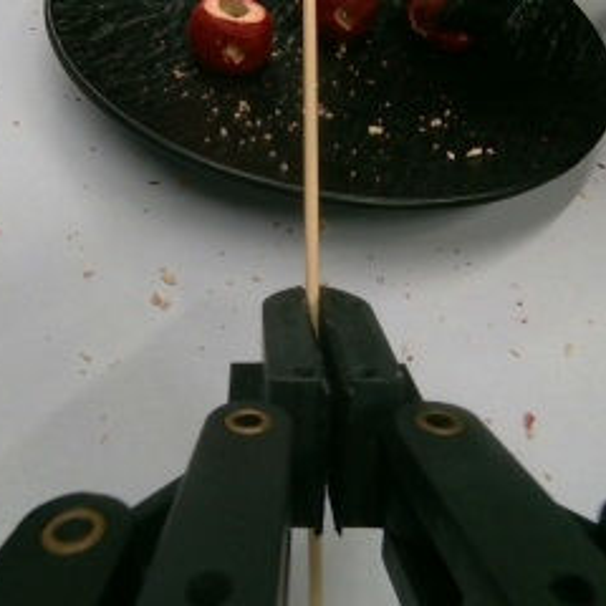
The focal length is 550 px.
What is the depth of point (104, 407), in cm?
13.2
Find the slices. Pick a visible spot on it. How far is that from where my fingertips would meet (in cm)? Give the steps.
Where the fingertips would meet: at (305, 334), depth ≈ 11.2 cm
Slices: at (231, 31), depth ≈ 18.2 cm
Ahead = object depth - fingertip depth = 18.2 - 11.2 = 7.0 cm
Right of the fingertips ≈ -1.8 cm
Down from the fingertips ≈ -9.7 cm
Distance = √(ahead² + right² + down²) = √(7.0² + (-1.8)² + (-9.7)²) = 12.1 cm
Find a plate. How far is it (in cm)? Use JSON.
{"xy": [501, 140], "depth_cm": 18.1}
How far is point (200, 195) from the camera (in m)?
0.174
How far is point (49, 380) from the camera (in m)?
0.134
